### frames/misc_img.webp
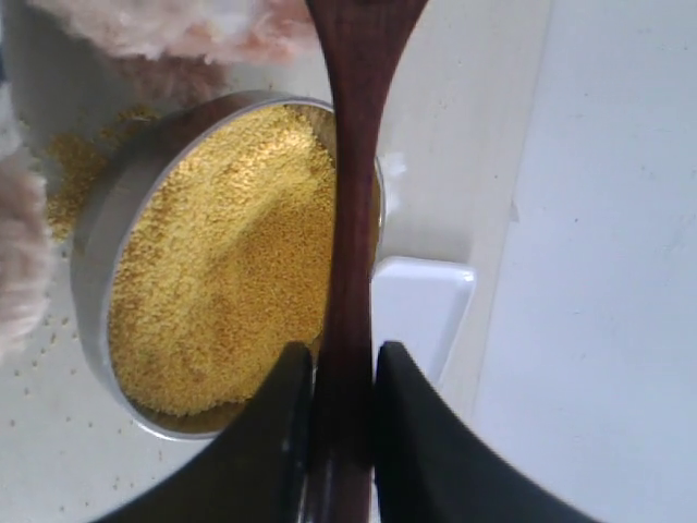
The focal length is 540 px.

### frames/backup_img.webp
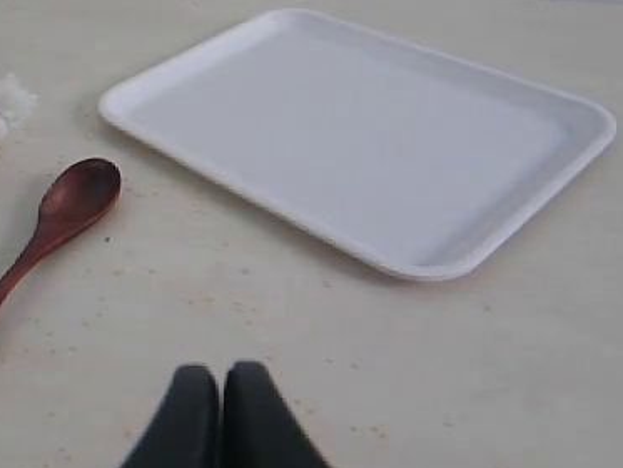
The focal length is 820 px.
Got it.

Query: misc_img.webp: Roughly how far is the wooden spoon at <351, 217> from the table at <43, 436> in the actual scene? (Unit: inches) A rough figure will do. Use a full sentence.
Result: Going straight from the wooden spoon at <351, 217> to the table at <43, 436> covers 8 inches.
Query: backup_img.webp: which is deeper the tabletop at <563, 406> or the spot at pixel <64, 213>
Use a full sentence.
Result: Of the tabletop at <563, 406> and the spot at pixel <64, 213>, the camera is farther from the spot at pixel <64, 213>.
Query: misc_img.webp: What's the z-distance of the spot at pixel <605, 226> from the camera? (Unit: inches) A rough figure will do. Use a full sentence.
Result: Measured from the camera, the spot at pixel <605, 226> is 20 inches away.
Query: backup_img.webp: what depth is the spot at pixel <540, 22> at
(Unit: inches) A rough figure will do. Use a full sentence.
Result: The spot at pixel <540, 22> appears at a camera distance of 24 inches.
